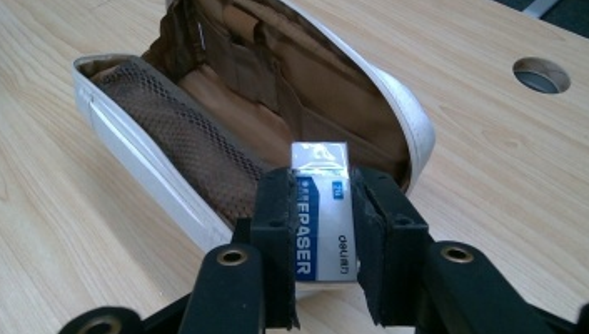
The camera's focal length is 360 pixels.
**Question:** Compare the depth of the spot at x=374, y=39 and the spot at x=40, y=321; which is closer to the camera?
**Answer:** The spot at x=40, y=321

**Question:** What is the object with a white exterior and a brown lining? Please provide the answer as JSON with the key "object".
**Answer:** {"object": "pencil case"}

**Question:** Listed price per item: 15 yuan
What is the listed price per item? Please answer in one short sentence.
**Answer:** The listed price per item is 15 yuan.

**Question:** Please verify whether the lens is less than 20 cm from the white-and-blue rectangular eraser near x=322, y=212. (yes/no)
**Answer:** Yes

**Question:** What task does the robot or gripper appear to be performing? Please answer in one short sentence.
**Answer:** The gripper appears to be moving a held item into or out of an open case.

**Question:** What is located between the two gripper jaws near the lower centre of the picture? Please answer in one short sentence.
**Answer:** It is an eraser in a printed wrapper.

